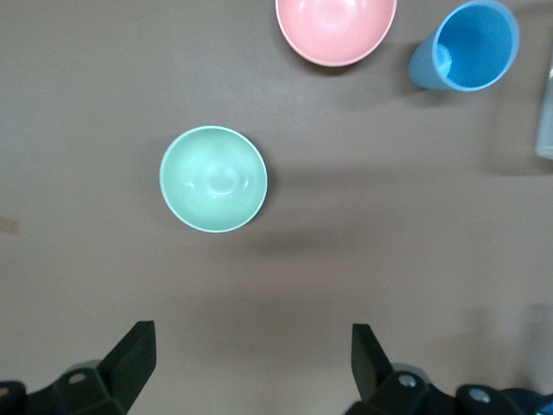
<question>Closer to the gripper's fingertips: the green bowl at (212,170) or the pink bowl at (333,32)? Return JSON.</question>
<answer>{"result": "green bowl"}</answer>
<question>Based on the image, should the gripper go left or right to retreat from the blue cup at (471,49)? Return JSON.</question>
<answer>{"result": "left"}</answer>
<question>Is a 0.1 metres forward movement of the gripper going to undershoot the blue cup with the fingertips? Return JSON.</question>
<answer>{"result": true}</answer>
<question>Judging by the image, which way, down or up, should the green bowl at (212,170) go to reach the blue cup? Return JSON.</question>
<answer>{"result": "up"}</answer>
